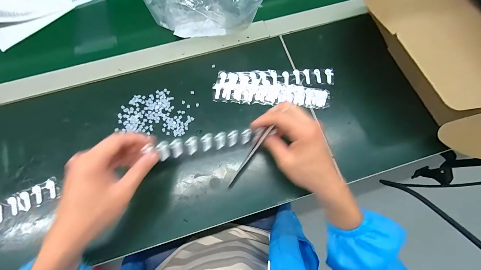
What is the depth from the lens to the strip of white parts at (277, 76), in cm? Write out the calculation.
Opposite edges: (217, 77), (333, 76)
Actual size parallel to the image plane ≈ 21.1 cm
Apparent size = sqrt((333 - 217)^2 + (77 - 76)^2) = 116 px
Focal length ≈ 210 px
Distance from the camera = focal length * actual size / apparent size = 210 * 21.1 / 116 = 38.2 cm
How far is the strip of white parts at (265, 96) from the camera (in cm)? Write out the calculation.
Opposite edges: (214, 98), (328, 106)
Actual size parallel to the image plane ≈ 20.2 cm
Apparent size = sqrt((328 - 214)^2 + (106 - 98)^2) = 114 px
Distance from the camera = focal length * actual size / apparent size = 210 * 20.2 / 114 = 37.2 cm
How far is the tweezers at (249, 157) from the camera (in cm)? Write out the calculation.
Opposite edges: (272, 125), (228, 187)
Actual size parallel to the image plane ≈ 11.2 cm
Apparent size = sqrt((272 - 228)^2 + (187 - 125)^2) = 76 px
Distance from the camera = focal length * actual size / apparent size = 210 * 11.2 / 76 = 30.9 cm
